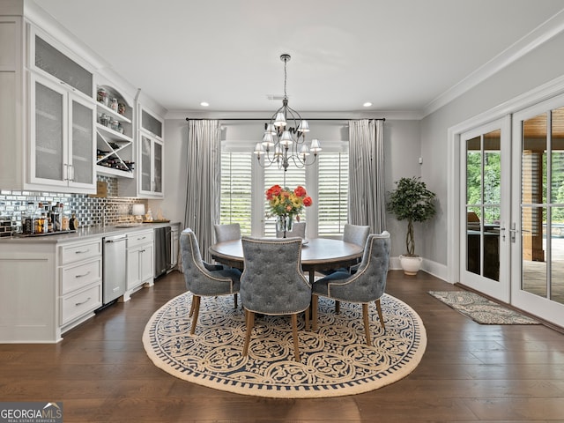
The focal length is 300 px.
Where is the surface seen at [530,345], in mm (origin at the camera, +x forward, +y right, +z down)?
(2574, 2109, 1135)

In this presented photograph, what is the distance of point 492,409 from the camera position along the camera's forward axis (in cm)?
178

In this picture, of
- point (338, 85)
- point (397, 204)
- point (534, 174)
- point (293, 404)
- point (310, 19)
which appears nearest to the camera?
point (293, 404)

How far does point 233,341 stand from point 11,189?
233 centimetres

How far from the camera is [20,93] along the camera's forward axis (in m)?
2.58

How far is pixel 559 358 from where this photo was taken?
2357mm

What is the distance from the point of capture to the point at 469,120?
411 centimetres

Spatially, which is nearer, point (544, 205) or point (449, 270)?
point (544, 205)

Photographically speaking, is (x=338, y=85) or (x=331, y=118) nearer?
(x=338, y=85)

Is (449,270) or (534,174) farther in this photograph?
(449,270)

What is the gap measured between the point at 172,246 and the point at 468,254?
4672mm

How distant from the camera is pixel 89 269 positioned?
120 inches

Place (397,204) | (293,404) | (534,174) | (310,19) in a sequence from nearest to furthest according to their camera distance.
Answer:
1. (293,404)
2. (310,19)
3. (534,174)
4. (397,204)

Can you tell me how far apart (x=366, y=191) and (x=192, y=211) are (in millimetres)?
3059

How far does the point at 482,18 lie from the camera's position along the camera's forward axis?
2736 millimetres

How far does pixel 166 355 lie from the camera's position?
2.39 meters

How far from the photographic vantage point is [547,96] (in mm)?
2984

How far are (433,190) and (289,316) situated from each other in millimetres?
3513

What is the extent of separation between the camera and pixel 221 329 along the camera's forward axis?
2881 mm

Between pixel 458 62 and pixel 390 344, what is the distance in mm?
3275

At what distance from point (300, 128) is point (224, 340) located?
2.27m

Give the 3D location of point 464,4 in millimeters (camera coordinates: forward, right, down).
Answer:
(2545, 1537, -1737)

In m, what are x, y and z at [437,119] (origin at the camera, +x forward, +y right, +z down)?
(4.98, 2.56, -1.51)
